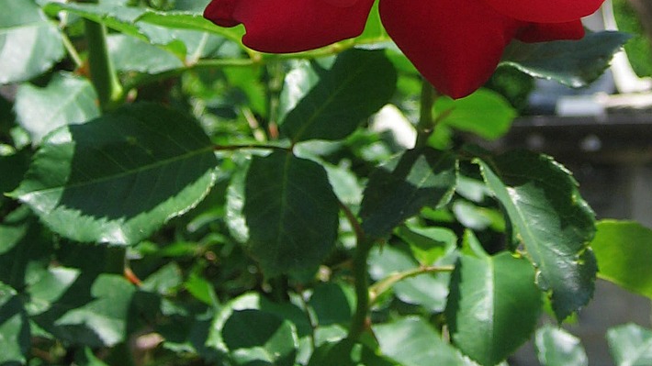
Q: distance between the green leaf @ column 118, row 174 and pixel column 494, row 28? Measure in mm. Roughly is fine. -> 99 mm
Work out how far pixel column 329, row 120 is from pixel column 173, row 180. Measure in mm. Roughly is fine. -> 40 mm
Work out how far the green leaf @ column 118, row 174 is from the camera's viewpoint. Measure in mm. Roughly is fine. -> 398 mm
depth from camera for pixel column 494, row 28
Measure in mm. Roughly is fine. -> 371 mm
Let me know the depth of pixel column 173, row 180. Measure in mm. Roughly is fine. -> 399 mm
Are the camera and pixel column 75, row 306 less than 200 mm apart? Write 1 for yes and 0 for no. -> 0
